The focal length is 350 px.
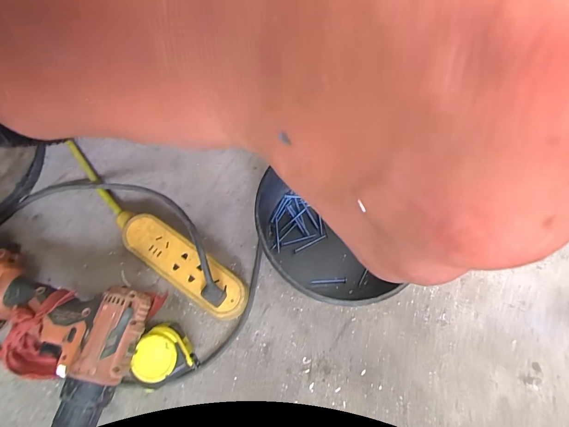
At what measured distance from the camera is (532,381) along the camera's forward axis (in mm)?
405

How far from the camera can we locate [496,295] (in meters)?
0.437

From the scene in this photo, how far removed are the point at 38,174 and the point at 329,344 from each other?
426 millimetres

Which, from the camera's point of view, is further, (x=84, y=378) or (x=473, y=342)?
(x=473, y=342)

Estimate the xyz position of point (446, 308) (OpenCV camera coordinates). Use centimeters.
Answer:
(20.1, 11.9, 43.0)

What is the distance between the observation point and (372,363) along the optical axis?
1.339 ft

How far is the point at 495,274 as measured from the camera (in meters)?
0.446

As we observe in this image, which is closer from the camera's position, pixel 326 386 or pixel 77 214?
pixel 326 386

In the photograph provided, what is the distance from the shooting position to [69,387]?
31.4 cm

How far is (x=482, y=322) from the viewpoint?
16.77 inches

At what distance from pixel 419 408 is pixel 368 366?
70mm

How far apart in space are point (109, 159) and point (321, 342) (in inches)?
14.21

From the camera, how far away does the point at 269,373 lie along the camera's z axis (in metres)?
0.401

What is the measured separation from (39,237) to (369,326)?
0.421 metres

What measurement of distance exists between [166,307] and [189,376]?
84mm

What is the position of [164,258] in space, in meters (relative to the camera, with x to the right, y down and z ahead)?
(-0.141, 0.052, 0.406)

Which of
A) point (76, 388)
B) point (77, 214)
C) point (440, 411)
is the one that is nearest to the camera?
point (76, 388)

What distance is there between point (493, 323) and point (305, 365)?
23.9 cm

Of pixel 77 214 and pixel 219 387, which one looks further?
pixel 77 214

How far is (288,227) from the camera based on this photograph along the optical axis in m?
0.450

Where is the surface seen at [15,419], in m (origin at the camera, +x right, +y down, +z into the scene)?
(-0.290, 0.222, 0.373)

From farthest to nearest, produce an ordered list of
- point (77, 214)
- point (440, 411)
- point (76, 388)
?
point (77, 214), point (440, 411), point (76, 388)

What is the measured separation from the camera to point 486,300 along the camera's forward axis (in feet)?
1.427
